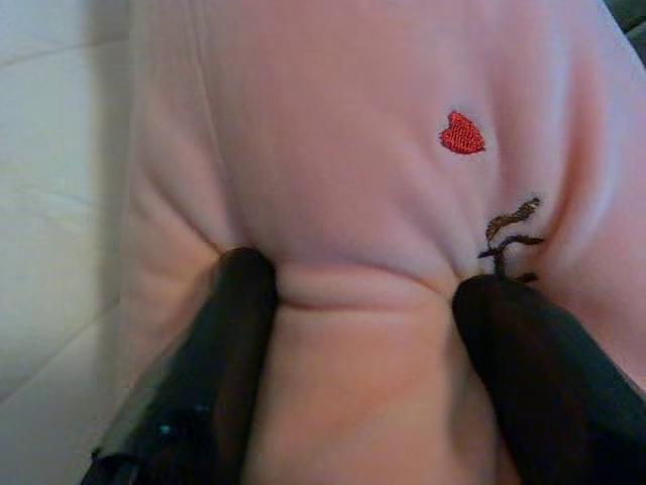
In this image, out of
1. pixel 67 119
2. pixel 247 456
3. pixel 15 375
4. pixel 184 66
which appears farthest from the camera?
pixel 67 119

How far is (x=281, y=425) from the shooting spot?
72 millimetres

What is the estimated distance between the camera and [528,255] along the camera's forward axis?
0.089 meters

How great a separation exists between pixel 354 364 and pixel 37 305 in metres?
0.103

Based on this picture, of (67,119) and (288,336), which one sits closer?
(288,336)

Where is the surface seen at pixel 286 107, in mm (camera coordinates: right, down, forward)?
(-8, -26, 80)

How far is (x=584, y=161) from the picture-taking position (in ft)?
0.274

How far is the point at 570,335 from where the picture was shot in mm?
68

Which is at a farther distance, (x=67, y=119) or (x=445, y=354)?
(x=67, y=119)

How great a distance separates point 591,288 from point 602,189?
0.067 ft

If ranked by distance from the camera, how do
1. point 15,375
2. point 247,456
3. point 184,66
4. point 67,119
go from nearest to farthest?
point 247,456, point 184,66, point 15,375, point 67,119

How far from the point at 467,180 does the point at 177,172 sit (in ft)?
0.215

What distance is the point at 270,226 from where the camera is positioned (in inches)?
3.43

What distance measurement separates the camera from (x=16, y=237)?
0.124 m

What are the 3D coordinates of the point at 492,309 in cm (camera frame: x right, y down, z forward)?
(3.3, 1.3, 8.2)

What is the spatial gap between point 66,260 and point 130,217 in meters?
0.045

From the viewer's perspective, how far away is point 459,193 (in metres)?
0.084

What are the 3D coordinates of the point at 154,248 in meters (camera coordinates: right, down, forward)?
(-0.042, 0.001, 0.100)

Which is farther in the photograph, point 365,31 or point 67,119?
point 67,119

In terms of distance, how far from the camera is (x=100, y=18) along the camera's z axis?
0.566 ft

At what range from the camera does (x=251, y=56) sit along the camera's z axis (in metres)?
0.082

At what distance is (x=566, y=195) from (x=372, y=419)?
0.060 metres

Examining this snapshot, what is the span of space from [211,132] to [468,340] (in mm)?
72
